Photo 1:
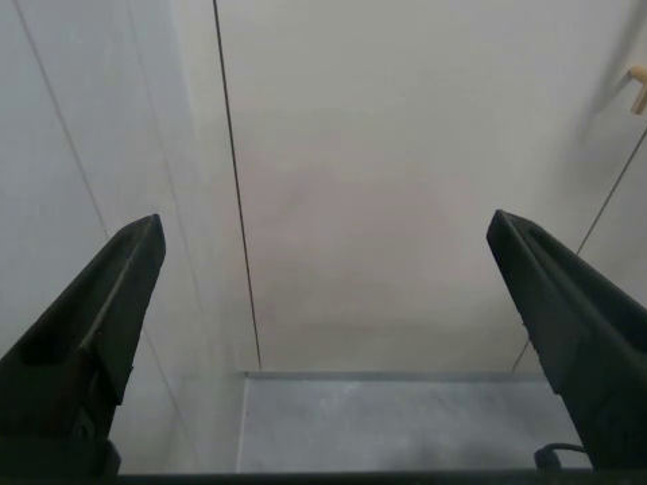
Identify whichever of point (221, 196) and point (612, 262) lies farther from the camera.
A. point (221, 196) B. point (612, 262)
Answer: B.
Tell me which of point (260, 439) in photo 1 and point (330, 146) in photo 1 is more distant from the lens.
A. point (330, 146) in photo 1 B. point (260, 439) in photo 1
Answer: B.
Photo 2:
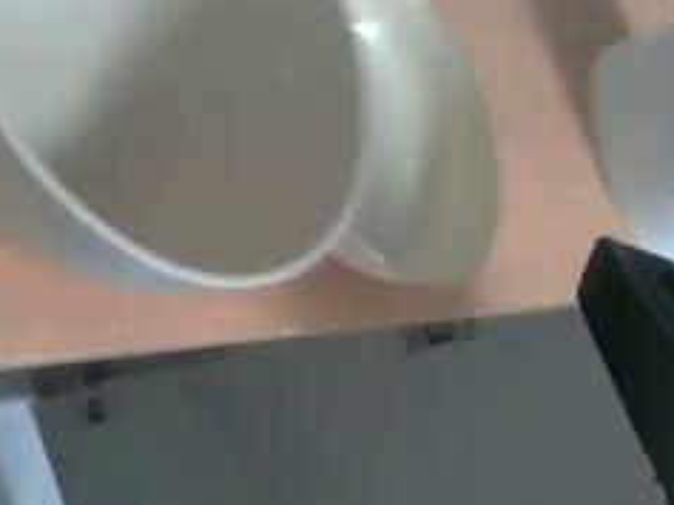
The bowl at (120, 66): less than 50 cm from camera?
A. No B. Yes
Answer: B.
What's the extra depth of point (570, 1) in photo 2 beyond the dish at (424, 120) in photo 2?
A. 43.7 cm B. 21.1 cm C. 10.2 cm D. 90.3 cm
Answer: B.
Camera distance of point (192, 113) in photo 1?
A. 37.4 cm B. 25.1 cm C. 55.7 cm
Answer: A.
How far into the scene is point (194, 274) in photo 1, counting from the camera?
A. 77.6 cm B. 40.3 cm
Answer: B.
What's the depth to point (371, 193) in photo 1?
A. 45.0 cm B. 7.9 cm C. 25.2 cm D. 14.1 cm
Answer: A.
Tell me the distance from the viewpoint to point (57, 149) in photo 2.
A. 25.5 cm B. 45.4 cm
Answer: A.
